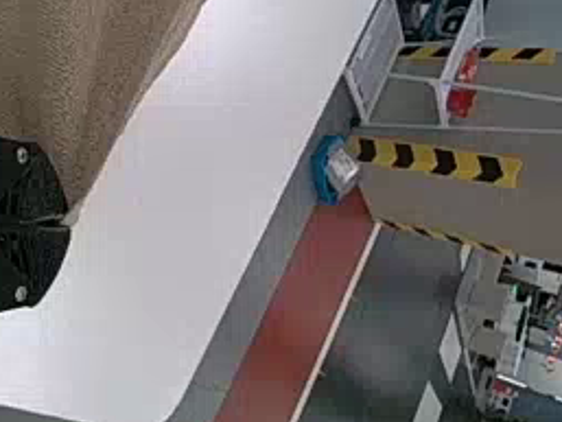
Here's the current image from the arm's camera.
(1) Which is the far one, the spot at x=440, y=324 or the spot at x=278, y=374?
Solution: The spot at x=440, y=324 is more distant.
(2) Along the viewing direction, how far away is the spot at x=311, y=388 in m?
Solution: About 2.89 metres from the camera.
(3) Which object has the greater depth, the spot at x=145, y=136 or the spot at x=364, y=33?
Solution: That would be the spot at x=364, y=33.
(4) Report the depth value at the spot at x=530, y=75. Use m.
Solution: That's 2.30 metres.
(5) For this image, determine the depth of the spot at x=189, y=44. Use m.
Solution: 0.34 metres.
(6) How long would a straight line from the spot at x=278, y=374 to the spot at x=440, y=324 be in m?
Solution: About 4.01 metres, straight-line.
